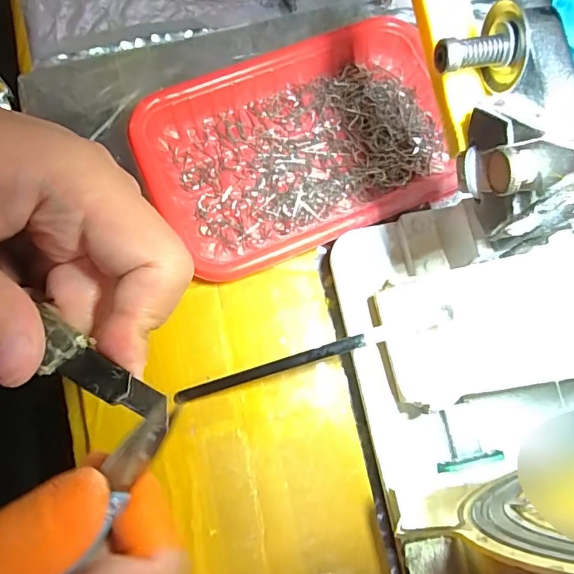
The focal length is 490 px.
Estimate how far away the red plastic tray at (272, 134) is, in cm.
25.7
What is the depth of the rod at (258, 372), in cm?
22.0
